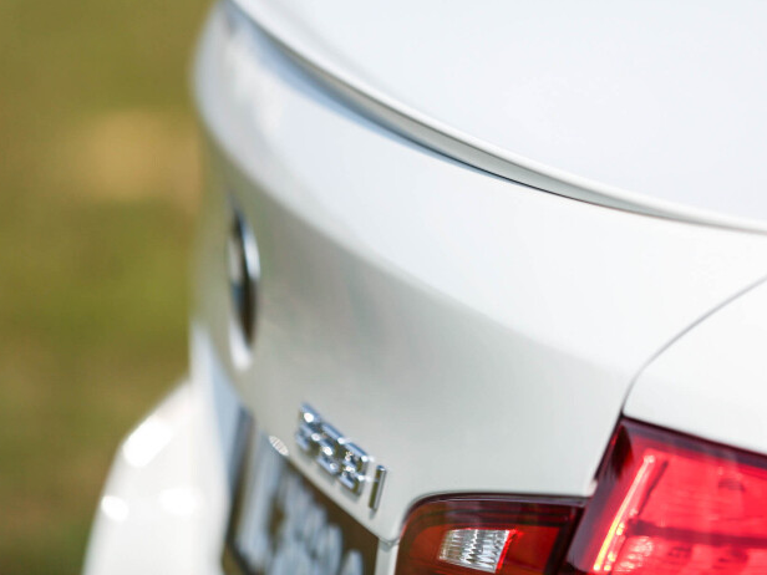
Let me know the depth of the chrome badge @ <338, 456>. I need it in metres. Number only.
1.047

